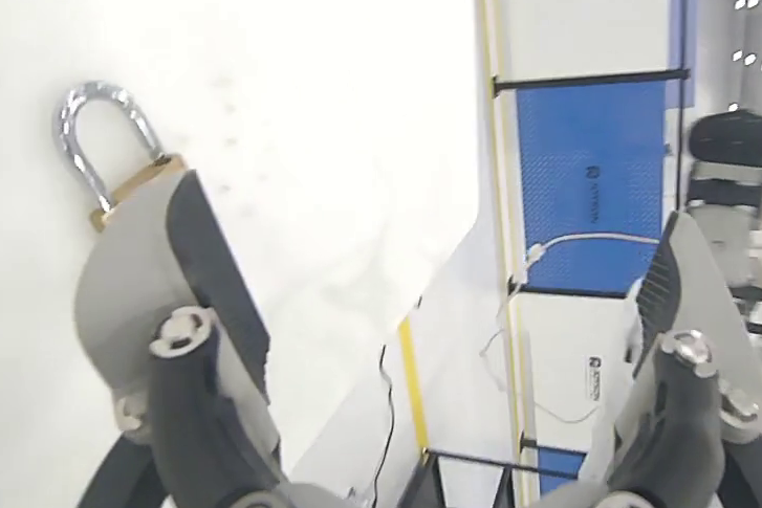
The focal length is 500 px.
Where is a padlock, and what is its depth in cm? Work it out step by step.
Pixel: (92, 90)
Endpoints: (73, 169), (145, 116)
Size in pixels = sqrt((145 - 73)**2 + (169 - 116)**2) = 89 px
Actual size ~ 3.5 cm
Distance = focal length * actual size / size in pixels = 500 * 3.5 / 89 = 19.7 cm
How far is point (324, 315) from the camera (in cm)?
36.2
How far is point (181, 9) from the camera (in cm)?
22.5
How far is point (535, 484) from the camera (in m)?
4.836
